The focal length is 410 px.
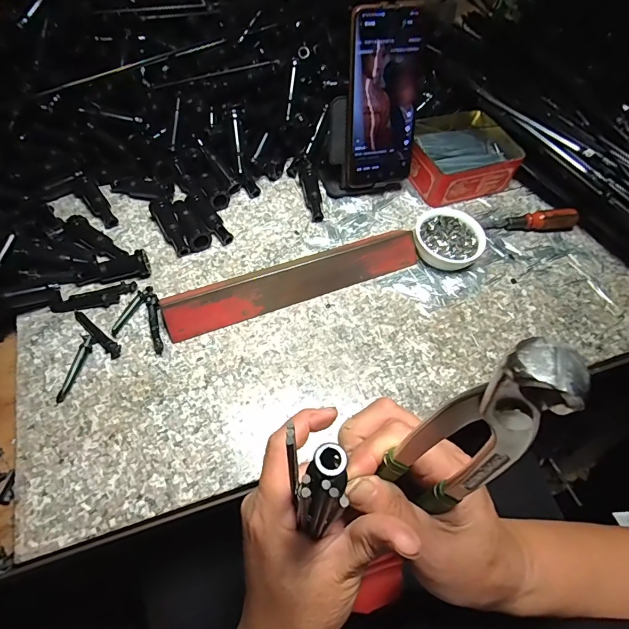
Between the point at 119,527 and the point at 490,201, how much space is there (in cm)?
51.0

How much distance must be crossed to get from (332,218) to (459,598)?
36.2 cm

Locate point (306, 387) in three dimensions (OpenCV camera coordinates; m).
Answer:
(-0.007, 0.064, 0.357)

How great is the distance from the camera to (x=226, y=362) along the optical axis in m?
0.361

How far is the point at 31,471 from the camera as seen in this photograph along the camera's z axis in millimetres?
300

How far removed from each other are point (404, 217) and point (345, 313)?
156 mm

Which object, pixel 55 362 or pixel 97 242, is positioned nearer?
pixel 55 362

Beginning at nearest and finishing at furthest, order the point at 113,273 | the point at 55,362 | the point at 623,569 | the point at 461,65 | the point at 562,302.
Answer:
the point at 623,569, the point at 55,362, the point at 113,273, the point at 562,302, the point at 461,65

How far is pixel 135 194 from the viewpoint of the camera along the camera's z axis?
1.463 feet

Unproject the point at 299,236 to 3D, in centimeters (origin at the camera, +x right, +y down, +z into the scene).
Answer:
(-1.7, -8.5, 44.5)

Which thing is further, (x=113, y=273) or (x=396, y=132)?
(x=396, y=132)

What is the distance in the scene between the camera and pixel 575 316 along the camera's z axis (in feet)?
1.404

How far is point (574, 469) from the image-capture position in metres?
0.820

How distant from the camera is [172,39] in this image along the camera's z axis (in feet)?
1.573

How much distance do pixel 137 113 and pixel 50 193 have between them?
0.139 metres

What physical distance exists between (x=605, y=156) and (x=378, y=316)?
30.9 cm

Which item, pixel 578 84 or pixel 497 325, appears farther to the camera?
pixel 578 84

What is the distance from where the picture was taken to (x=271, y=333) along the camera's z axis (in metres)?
0.381

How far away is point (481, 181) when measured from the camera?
0.488m

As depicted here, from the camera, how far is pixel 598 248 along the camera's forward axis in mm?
484

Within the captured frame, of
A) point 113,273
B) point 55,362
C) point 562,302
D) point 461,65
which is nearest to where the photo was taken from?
point 55,362

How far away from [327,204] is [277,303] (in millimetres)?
155

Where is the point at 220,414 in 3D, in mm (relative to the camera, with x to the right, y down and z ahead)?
(-77, 82, 336)
